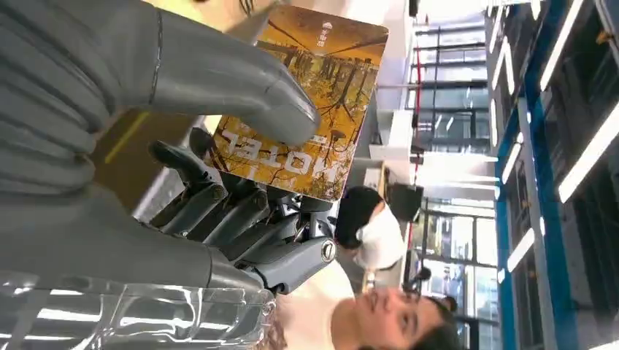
Q1. For this image, determine the depth of the card @ (336, 87). Use feet. Tell me briefly.
A1. 0.4 feet, roughly.

Q2. Report the depth value at the point at (360, 53). Use feet. Answer in a sentence.
A2. The depth is 0.4 feet.

Q3. If you measured from the camera, how much farther would the point at (391, 281) be than the point at (336, 310) in feet? Answer in a sentence.
A3. It's 5.8 feet deeper.

Q4. In this picture, how far from the camera is the point at (547, 233) in feet? Answer in a sentence.
A4. The camera is 10.5 feet from the point at (547, 233).

Q5. Can you see whether the point at (356, 234) or the point at (553, 261) is farther from the camera? Answer in a sentence.
A5. The point at (553, 261) is further.

